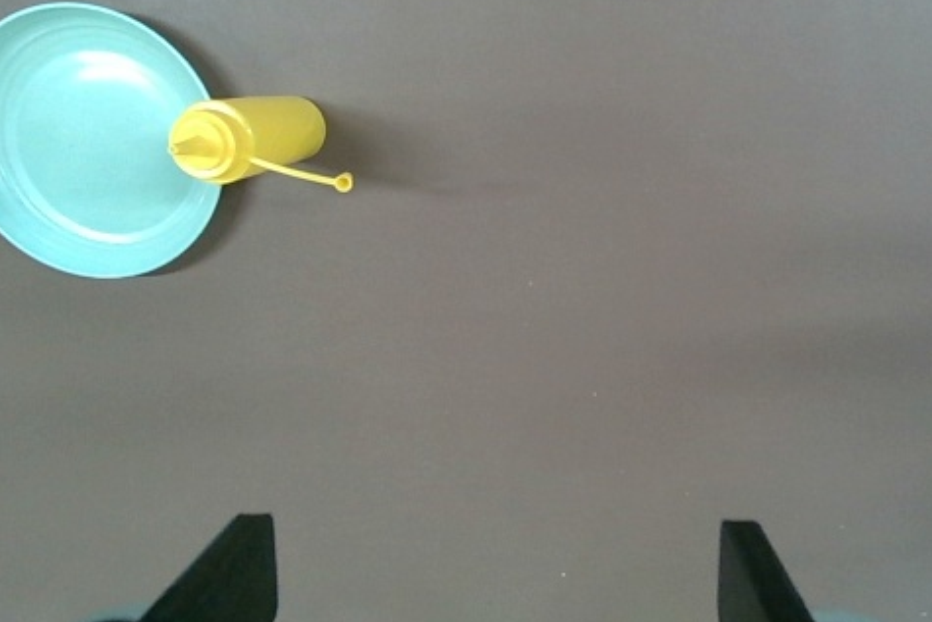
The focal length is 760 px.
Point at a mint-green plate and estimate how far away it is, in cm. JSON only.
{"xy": [69, 140], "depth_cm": 56.6}
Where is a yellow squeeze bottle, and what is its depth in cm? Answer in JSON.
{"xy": [246, 140], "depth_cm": 43.2}
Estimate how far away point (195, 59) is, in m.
0.556
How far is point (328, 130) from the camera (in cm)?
56.7
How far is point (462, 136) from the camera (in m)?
0.567
